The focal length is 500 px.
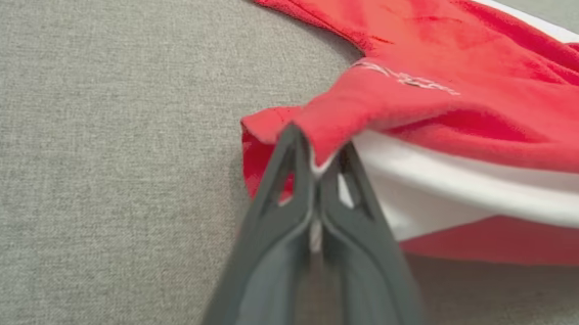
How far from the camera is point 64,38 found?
0.792ft

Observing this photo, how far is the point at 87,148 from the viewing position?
0.659ft

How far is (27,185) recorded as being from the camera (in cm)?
18.4

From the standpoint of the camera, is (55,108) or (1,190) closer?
(1,190)

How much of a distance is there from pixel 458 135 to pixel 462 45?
0.700 ft

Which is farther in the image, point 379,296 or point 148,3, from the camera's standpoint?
point 148,3

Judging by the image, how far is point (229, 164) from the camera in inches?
8.37

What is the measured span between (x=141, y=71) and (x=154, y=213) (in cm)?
8.2

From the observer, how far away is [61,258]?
17.1cm

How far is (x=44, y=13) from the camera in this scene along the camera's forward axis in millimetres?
252

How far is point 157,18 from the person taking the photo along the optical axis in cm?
27.1

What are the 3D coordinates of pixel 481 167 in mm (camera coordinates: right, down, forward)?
(49, 1, 127)

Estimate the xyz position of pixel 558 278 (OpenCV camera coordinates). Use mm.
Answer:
(119, 51, 221)

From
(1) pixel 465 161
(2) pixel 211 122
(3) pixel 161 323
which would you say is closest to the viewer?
(1) pixel 465 161

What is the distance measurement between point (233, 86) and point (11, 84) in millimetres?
98

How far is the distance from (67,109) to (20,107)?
0.70 inches

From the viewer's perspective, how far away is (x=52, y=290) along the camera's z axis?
0.164m

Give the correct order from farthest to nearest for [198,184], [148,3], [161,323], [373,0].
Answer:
[373,0], [148,3], [198,184], [161,323]

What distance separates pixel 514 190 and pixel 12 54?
0.216 meters

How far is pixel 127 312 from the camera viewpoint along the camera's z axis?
16.7 centimetres

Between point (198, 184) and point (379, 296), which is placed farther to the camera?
point (198, 184)

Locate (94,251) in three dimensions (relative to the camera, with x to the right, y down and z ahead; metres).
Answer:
(-0.067, 0.030, 0.175)
